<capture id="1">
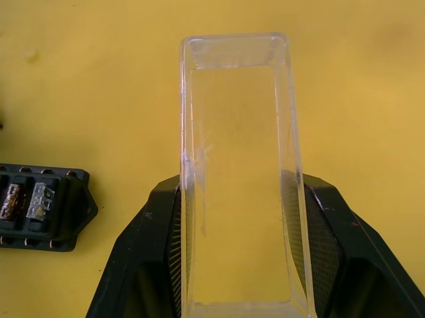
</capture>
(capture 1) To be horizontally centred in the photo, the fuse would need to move right.
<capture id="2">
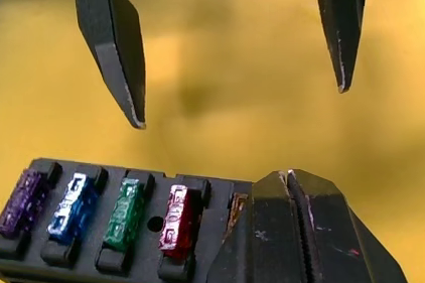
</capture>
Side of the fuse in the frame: left.
